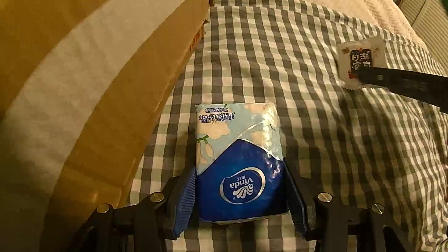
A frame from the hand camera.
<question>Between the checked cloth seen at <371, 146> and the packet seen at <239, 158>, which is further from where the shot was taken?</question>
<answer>the checked cloth</answer>
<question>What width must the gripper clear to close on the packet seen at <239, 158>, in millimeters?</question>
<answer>48 mm</answer>
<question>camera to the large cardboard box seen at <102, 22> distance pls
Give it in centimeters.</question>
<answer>4.8 cm</answer>
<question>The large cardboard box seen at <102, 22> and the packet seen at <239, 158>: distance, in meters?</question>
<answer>0.091 m</answer>
